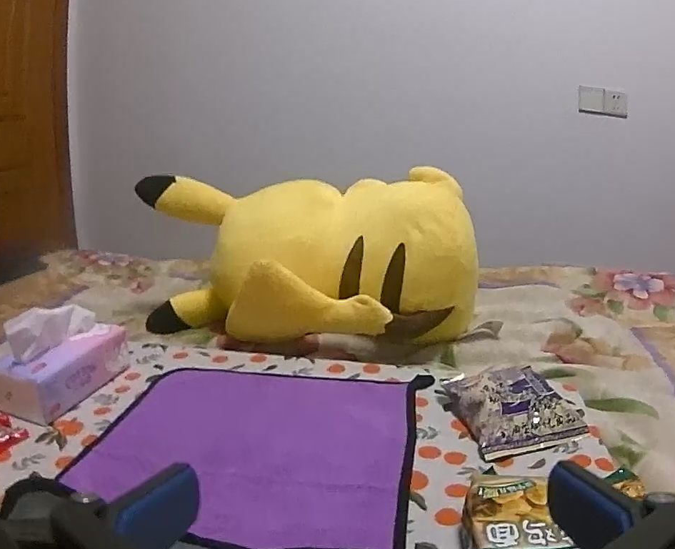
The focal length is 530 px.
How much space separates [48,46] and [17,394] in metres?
1.85

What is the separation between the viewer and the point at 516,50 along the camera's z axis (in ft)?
5.22

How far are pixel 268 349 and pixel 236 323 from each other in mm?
62

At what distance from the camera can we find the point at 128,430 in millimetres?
484

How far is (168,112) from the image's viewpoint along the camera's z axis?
1898 mm

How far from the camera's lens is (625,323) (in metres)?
0.81

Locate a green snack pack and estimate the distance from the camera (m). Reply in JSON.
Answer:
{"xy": [516, 545], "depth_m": 0.283}

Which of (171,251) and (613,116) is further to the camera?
(171,251)

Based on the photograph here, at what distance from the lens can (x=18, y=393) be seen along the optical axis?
1.610ft

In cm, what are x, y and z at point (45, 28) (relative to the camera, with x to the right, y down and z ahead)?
(-117.3, -101.7, 172.4)

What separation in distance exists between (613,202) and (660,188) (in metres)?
0.19

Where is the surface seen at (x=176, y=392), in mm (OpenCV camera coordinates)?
(-183, 128, 567)

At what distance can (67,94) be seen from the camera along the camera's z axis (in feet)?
6.38

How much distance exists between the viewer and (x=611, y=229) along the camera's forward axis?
1661 mm

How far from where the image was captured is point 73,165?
2.04m

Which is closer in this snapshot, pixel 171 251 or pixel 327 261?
pixel 327 261

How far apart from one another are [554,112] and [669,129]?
1.392ft

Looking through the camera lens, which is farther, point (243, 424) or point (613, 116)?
point (613, 116)
